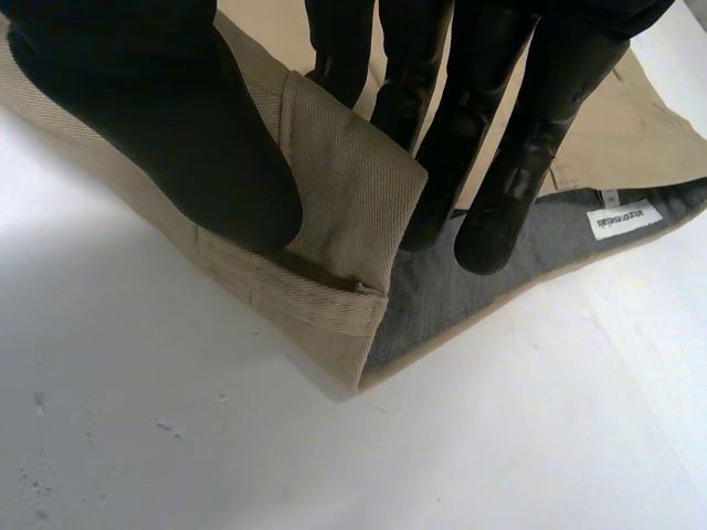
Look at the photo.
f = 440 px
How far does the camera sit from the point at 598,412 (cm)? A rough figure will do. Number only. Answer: 20
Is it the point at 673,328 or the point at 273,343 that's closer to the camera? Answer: point at 273,343
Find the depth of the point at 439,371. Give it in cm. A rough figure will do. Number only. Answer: 17
